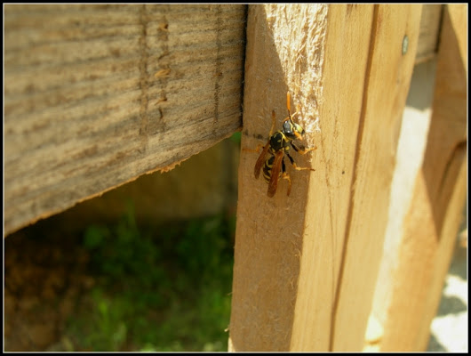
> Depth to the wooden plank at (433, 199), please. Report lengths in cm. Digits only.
26.5
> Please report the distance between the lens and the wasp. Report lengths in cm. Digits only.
17.6
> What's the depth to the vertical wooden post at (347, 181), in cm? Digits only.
18.3
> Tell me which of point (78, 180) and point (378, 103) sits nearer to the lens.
point (78, 180)
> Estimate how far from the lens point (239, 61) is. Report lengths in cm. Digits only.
16.6
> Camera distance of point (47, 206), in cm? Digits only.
13.3
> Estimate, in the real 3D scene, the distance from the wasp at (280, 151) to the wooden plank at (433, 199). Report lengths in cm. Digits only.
10.6
